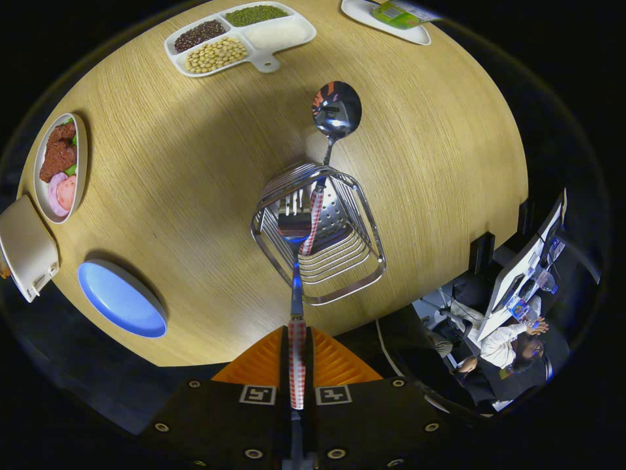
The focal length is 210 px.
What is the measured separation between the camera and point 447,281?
346mm

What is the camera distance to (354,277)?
29.6 centimetres

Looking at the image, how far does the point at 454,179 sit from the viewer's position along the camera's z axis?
23.8 cm

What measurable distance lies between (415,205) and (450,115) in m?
0.154

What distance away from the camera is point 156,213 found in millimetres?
205

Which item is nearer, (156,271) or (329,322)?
(156,271)

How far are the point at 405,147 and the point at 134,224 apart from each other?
13.68 inches

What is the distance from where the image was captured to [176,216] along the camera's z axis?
212mm

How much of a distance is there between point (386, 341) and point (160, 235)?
39.9 cm

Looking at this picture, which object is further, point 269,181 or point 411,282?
point 411,282

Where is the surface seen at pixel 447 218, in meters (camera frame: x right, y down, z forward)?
(0.197, -0.030, 0.269)

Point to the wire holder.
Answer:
[320,235]

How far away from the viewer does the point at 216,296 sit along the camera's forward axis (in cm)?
27.7

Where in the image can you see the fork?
(295,262)

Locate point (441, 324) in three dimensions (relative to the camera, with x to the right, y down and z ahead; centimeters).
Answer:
(95.7, 72.8, 123.7)

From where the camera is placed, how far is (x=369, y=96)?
0.176 m

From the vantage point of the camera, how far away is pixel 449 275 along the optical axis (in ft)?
1.108

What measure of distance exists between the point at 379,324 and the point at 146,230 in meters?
0.417

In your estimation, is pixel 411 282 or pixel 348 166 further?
pixel 411 282
